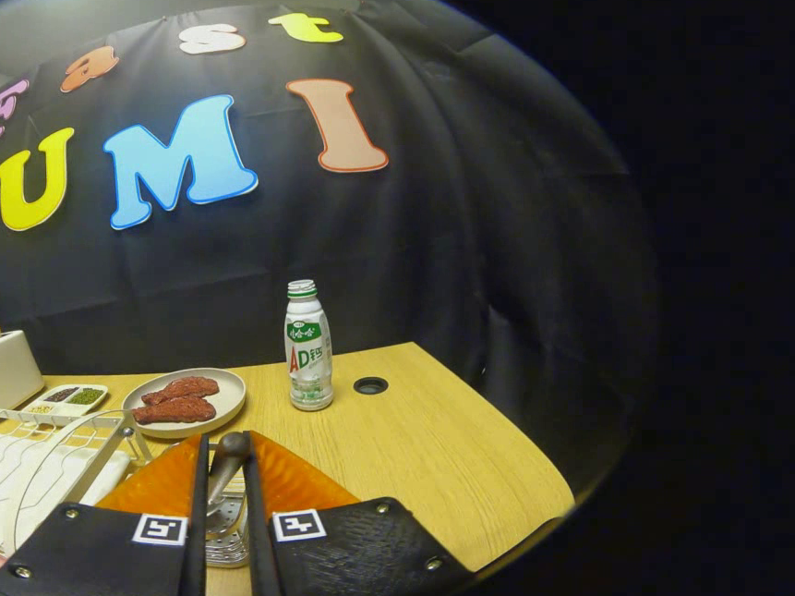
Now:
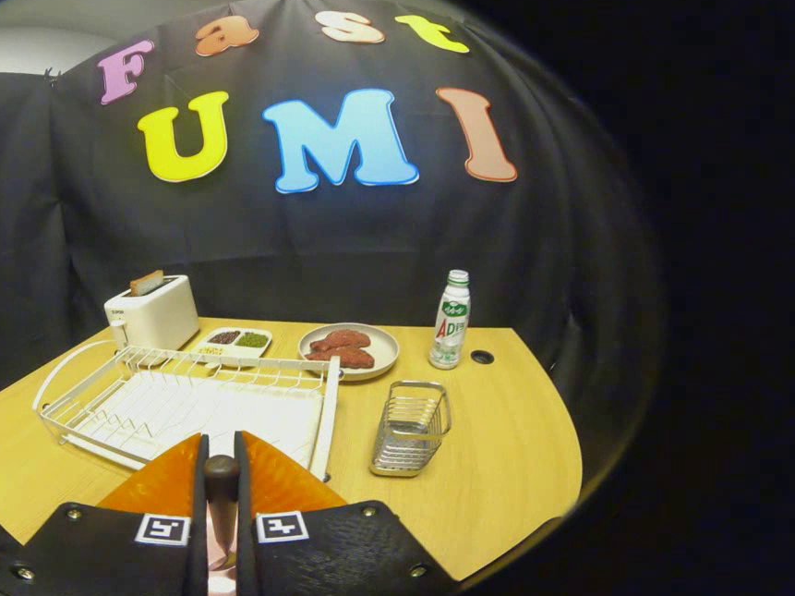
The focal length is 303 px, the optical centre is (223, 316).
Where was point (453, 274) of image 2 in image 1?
[293, 286]
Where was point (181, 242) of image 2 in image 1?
[27, 295]
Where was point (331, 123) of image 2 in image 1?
[166, 142]
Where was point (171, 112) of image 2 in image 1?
[24, 155]
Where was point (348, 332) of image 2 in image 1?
[192, 379]
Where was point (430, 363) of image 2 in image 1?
[293, 405]
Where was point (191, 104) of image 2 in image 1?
[41, 145]
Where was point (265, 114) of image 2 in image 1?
[106, 145]
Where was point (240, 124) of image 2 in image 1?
[83, 160]
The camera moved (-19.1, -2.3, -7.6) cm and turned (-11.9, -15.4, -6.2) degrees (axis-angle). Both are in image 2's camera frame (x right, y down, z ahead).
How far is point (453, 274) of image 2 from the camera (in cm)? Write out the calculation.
Same point in image 1: (293, 286)
Lens distortion: too large to triangulate
Depth by eye ≈ 38.9 cm
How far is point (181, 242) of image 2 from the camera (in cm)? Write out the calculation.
Same point in image 1: (27, 295)
Lens distortion: too large to triangulate
Depth by eye ≈ 84.9 cm
